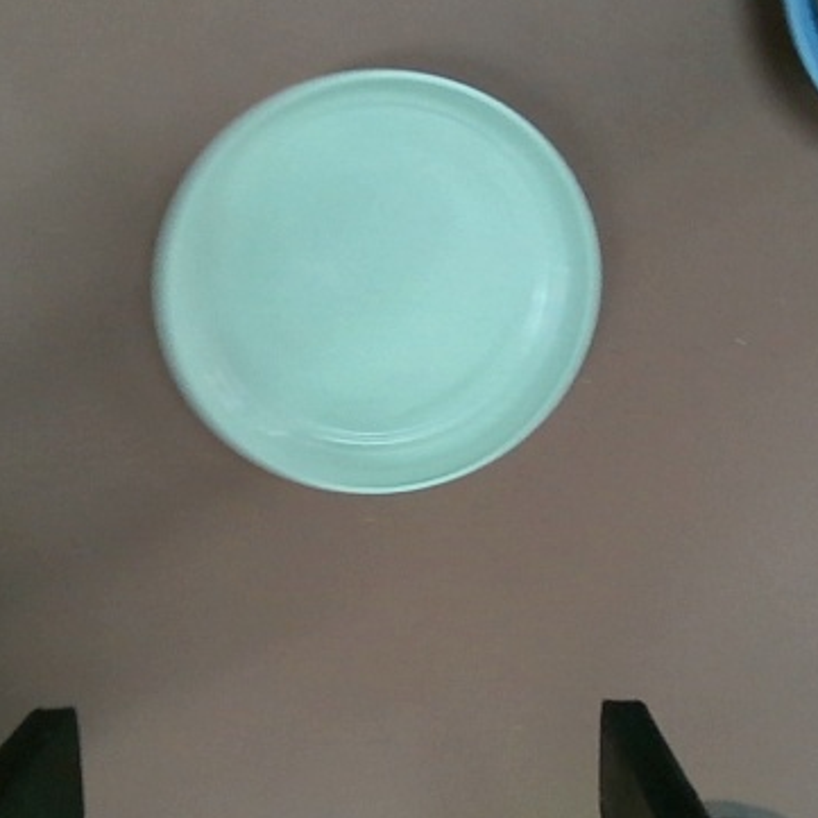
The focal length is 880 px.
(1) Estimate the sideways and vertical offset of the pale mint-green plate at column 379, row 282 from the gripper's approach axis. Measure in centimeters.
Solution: left: 0.1 cm, up: 9.2 cm
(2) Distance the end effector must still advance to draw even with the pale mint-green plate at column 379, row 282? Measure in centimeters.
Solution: 26.2 cm
